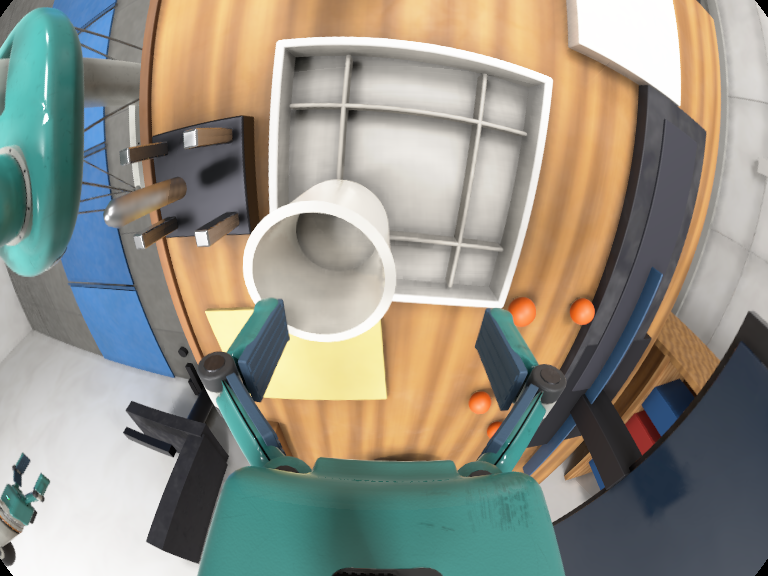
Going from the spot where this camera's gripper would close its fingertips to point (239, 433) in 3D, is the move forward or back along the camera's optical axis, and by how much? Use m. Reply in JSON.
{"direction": "back", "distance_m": 0.063}

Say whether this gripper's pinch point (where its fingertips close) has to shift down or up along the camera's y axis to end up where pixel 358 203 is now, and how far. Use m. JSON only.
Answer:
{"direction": "up", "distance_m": 0.068}

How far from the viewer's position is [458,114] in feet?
0.674

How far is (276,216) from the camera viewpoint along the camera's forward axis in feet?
0.451

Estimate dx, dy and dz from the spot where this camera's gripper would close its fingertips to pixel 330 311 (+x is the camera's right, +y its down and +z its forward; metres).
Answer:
(-0.038, -0.001, 0.060)

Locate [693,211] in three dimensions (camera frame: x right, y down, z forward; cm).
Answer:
(44.4, -11.0, 21.8)

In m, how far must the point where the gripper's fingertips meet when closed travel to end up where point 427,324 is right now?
0.195

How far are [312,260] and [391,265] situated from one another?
0.111 metres

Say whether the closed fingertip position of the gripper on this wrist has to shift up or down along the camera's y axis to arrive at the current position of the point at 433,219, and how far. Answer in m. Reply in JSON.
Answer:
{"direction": "up", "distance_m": 0.081}

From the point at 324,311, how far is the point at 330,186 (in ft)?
0.288

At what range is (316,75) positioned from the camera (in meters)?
0.187

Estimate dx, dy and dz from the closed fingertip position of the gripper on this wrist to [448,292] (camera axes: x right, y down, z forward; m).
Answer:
(0.062, -0.013, 0.132)

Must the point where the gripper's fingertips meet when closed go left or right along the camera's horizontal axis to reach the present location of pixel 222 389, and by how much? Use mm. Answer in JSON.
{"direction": "left", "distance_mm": 57}

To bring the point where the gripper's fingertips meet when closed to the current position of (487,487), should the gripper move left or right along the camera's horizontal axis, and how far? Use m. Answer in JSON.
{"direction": "right", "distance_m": 0.021}

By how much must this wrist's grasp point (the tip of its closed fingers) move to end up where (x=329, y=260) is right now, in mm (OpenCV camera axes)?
(-47, -41, 105)

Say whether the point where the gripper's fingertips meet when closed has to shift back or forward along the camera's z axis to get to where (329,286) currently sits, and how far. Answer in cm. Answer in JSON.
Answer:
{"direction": "forward", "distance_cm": 8.8}

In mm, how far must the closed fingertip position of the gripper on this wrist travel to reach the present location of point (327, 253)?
122

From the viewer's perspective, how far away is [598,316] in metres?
0.300

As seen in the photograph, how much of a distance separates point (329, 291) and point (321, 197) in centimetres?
8.6

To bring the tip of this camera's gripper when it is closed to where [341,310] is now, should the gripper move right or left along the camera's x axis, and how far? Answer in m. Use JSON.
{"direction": "left", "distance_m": 0.030}
